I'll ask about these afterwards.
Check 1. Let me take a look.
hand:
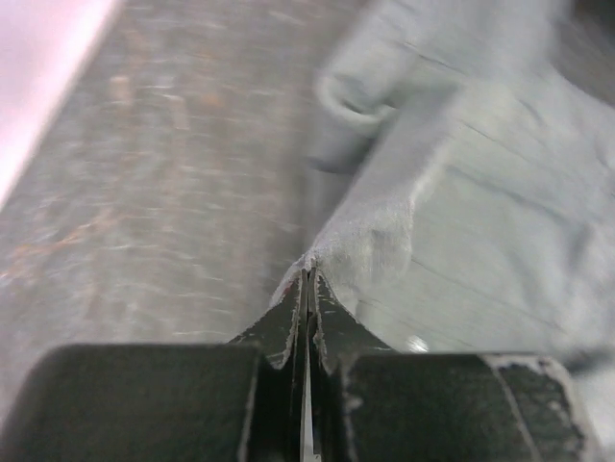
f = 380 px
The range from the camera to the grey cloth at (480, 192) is 28.9 centimetres.
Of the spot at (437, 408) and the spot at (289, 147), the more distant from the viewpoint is the spot at (289, 147).
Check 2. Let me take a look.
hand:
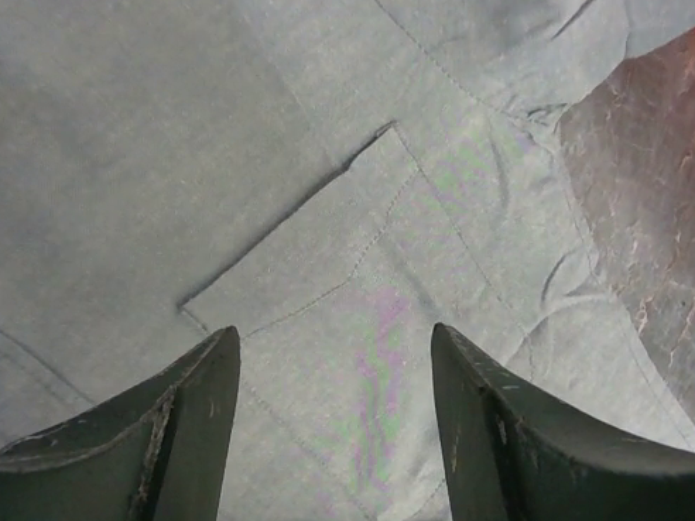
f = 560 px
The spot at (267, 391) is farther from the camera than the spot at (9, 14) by 4.8 centimetres.
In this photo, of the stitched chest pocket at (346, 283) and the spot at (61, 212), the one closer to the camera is the spot at (61, 212).
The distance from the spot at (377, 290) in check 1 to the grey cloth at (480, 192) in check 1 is 11.0 centimetres.
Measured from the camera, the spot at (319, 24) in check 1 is 33.8 centimetres away.
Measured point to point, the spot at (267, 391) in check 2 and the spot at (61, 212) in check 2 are 9.6 centimetres apart.
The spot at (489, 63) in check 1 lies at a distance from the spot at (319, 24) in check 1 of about 15.1 centimetres.
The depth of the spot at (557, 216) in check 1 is 27.9 centimetres.
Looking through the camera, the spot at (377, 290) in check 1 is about 28.0 centimetres away.
